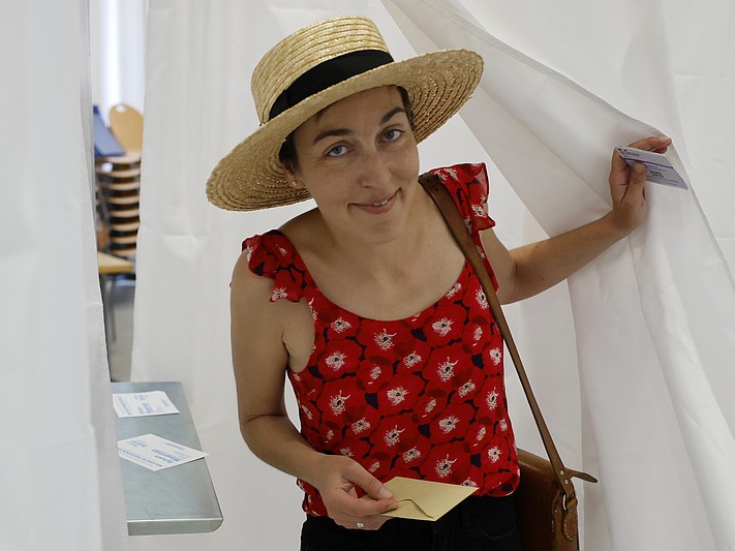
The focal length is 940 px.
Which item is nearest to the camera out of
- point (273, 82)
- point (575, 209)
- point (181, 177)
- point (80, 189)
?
point (80, 189)

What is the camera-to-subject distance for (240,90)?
1970mm

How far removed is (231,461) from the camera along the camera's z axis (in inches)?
84.1

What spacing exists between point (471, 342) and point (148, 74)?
0.91 m

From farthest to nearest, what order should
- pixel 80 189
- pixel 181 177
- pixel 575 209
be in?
1. pixel 181 177
2. pixel 575 209
3. pixel 80 189

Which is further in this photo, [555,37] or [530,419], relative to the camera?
[530,419]

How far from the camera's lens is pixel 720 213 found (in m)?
2.11

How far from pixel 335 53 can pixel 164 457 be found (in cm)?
75

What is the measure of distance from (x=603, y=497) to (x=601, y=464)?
0.23 ft

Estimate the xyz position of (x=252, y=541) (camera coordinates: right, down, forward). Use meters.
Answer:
(-0.27, 0.62, 2.20)

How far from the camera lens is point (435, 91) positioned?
153cm

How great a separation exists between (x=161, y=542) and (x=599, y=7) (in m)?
1.46

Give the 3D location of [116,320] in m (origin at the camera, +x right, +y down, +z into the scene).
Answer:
(-1.60, 0.29, 6.01)

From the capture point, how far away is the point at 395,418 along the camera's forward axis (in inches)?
58.4

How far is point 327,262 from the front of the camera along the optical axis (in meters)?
1.53

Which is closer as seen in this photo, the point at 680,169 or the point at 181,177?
the point at 680,169

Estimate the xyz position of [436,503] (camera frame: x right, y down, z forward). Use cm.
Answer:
(10, 31, 130)

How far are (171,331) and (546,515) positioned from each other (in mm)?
904

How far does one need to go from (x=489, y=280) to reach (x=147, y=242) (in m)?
0.81

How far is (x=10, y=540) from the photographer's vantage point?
0.73 m

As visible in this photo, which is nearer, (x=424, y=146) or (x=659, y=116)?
(x=659, y=116)

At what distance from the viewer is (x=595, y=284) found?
1720 mm

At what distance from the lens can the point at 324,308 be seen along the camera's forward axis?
1473 mm
